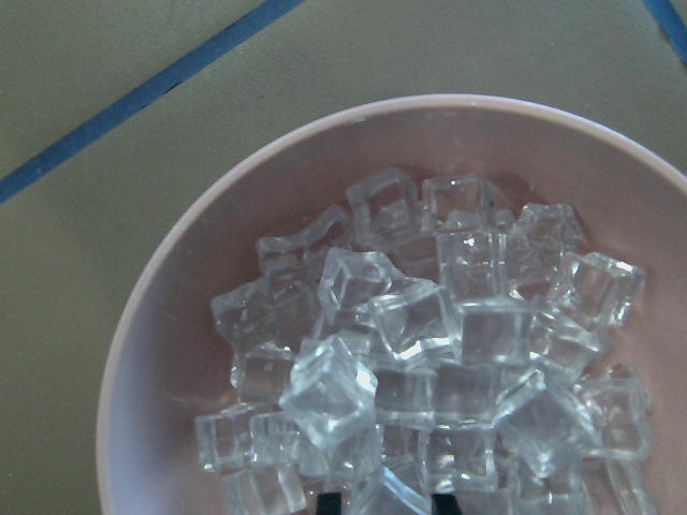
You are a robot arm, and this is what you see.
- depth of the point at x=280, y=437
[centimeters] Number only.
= 18.0
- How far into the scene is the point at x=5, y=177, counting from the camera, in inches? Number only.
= 9.7
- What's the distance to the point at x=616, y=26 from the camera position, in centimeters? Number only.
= 23.1
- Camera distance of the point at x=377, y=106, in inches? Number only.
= 5.4
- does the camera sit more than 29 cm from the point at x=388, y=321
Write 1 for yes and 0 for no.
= 0
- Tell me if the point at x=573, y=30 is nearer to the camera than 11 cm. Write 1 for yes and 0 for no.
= 0
